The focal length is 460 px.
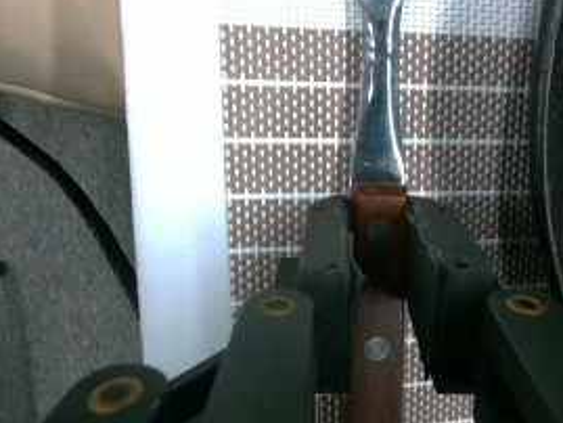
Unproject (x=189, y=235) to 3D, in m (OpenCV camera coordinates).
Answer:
(-0.021, 0.005, 0.108)

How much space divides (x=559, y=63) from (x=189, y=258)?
0.290 ft

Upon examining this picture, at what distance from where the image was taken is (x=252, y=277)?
0.110 metres

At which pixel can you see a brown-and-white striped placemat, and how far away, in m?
(294, 91), 0.102 m

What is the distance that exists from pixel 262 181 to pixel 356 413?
54 mm

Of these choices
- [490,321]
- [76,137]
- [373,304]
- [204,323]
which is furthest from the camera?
[76,137]

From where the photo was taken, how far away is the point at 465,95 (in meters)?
0.104

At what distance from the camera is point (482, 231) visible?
0.362 feet

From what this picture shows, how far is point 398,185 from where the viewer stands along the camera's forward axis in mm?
94

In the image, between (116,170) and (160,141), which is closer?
(160,141)

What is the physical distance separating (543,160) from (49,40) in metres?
0.193

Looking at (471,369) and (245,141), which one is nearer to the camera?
(471,369)

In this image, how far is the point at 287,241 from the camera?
0.357 feet

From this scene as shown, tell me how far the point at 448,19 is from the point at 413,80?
0.63 inches

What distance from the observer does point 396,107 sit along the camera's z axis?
0.337 feet

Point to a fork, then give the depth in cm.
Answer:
[377, 166], 10.2 cm

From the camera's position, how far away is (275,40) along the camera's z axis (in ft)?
0.328

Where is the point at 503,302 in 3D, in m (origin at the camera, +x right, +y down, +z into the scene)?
(0.034, 0.014, 0.066)

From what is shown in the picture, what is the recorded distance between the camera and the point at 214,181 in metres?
0.106
